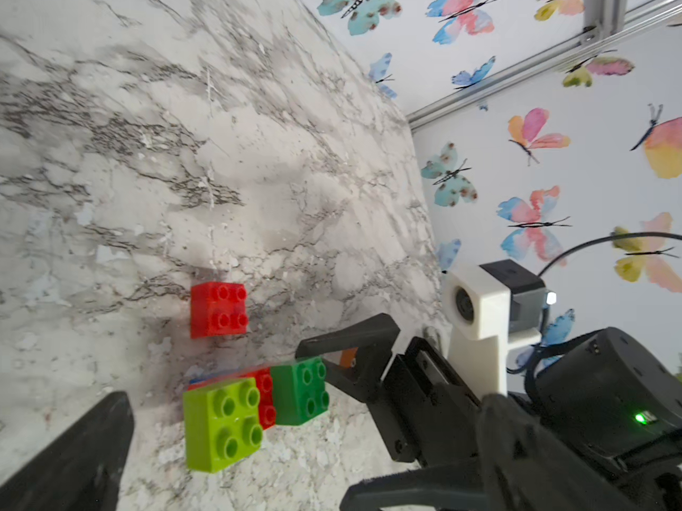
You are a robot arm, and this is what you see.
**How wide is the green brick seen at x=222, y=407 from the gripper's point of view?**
Close to 3.5cm.

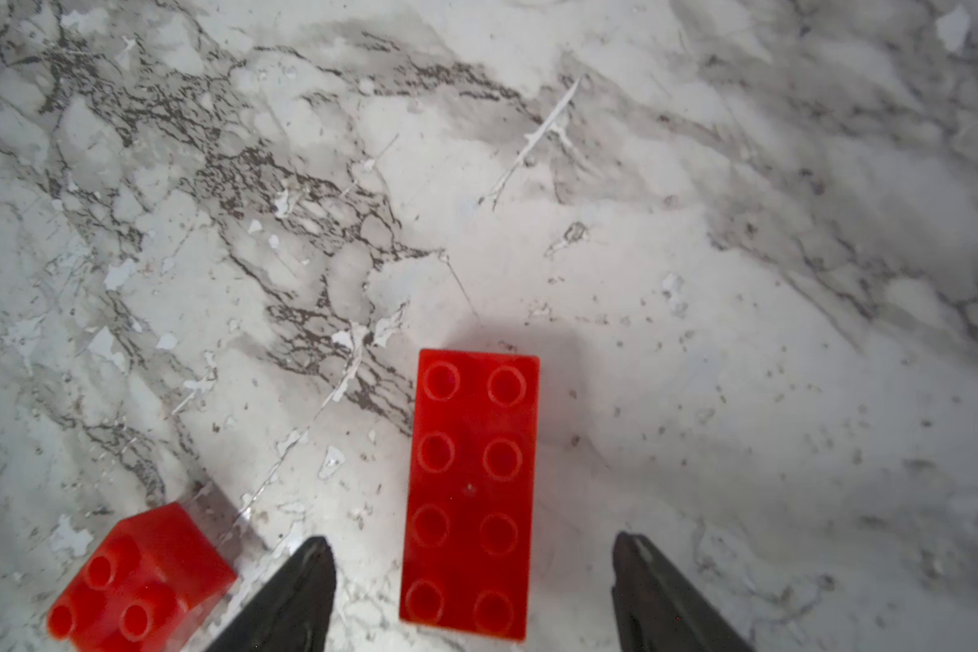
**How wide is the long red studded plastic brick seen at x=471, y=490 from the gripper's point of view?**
Close to 3.1cm.

